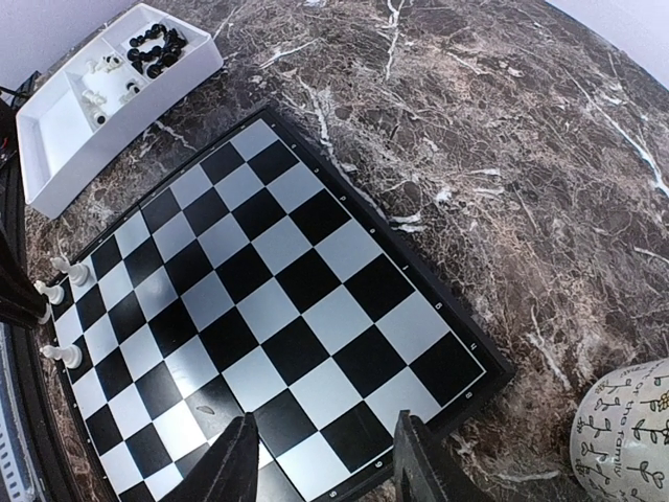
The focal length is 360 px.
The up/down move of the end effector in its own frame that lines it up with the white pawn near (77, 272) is 40 millimetres down.
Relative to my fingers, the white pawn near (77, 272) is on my left.
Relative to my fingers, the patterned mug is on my right.
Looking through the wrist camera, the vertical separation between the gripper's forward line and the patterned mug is 34 millimetres down.
